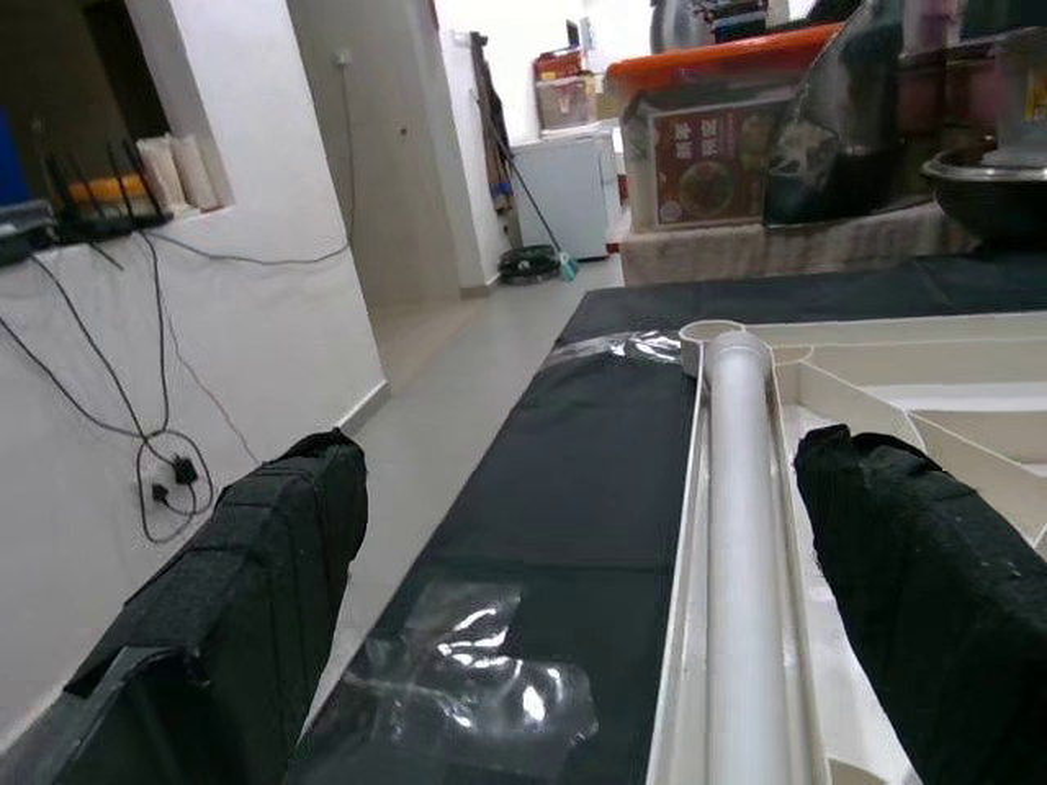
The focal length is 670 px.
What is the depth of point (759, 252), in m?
1.001
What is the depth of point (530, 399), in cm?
53.5
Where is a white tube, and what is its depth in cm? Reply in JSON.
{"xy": [746, 671], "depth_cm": 22.2}
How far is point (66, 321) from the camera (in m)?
1.225
